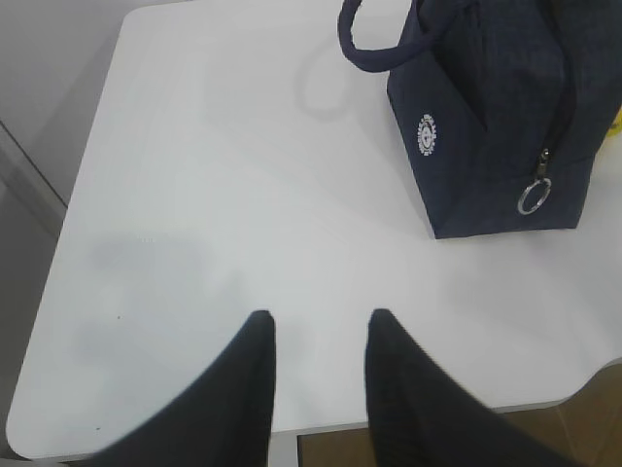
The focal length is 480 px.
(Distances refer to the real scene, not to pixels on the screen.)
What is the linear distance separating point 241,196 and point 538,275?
0.27 metres

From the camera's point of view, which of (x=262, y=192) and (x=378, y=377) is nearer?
(x=378, y=377)

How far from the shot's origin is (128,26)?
67.3 cm

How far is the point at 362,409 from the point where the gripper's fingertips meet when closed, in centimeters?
24.0

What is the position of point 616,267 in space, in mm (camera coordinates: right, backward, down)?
(247, -389, 40)

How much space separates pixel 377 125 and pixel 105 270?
305 millimetres

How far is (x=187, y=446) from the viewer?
0.07 metres

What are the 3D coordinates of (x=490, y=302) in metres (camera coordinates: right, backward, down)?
(0.141, -0.378, 0.066)

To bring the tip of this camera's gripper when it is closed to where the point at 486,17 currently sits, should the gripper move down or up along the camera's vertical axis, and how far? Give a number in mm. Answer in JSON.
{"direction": "up", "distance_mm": 157}

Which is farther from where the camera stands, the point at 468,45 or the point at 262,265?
the point at 262,265

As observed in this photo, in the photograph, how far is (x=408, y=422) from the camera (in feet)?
0.25

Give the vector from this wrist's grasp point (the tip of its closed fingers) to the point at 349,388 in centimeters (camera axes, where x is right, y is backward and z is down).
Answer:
(2.5, -22.6, 8.8)

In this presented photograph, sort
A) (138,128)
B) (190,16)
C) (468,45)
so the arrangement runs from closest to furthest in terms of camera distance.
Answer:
(468,45) < (138,128) < (190,16)

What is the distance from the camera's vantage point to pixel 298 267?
0.41 metres

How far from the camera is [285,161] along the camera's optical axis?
491 millimetres

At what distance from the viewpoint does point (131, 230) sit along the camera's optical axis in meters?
0.45

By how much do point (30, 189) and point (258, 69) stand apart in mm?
398

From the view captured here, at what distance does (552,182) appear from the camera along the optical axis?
1.145ft

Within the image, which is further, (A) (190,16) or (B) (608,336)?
(A) (190,16)

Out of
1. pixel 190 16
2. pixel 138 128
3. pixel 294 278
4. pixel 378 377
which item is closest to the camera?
pixel 378 377

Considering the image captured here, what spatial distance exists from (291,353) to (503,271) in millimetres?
185

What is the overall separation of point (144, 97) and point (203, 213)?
0.21 meters

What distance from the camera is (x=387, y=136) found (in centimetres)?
50.1

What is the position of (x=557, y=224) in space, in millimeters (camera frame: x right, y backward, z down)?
(204, -399, 6)

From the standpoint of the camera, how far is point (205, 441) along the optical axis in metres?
0.07

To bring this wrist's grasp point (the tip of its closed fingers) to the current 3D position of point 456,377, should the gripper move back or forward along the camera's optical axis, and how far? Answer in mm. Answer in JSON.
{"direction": "forward", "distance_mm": 225}

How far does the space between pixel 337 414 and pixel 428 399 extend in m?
0.28
